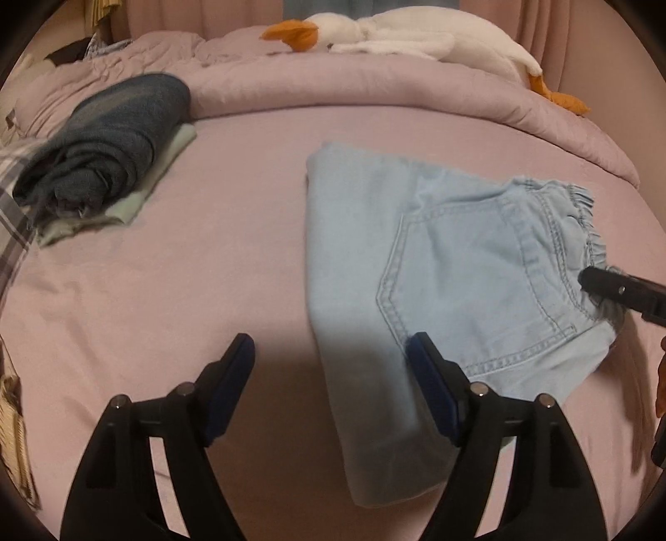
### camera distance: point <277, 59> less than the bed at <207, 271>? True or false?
false

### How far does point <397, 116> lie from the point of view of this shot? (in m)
0.300 meters

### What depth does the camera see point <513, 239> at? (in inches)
5.4 inches

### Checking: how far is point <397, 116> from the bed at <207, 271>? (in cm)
31.2 centimeters

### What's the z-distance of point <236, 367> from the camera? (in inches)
3.6 inches

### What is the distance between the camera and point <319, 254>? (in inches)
5.4 inches

